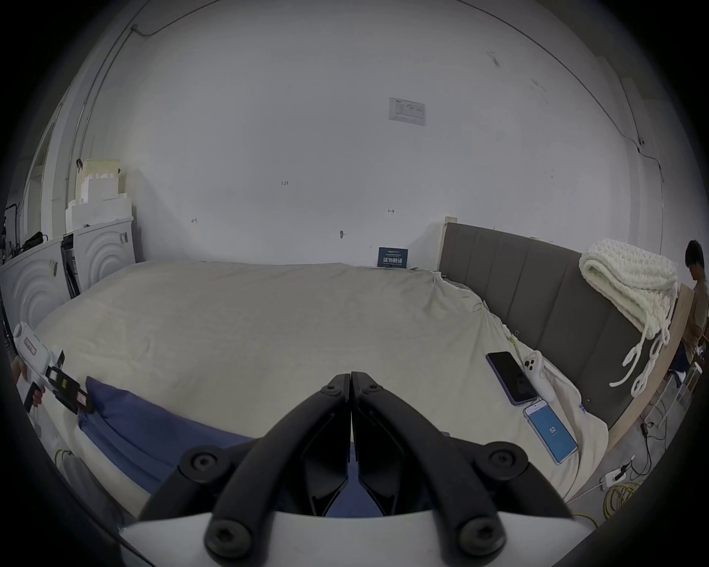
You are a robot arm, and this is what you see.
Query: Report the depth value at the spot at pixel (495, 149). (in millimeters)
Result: Somewhere near 997 mm.
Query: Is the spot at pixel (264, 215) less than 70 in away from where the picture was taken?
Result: Yes
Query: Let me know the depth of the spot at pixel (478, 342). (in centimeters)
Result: Its depth is about 49.3 cm.
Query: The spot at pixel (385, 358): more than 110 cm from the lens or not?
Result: No
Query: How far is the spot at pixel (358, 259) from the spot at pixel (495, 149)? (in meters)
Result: Just about 1.200 m.
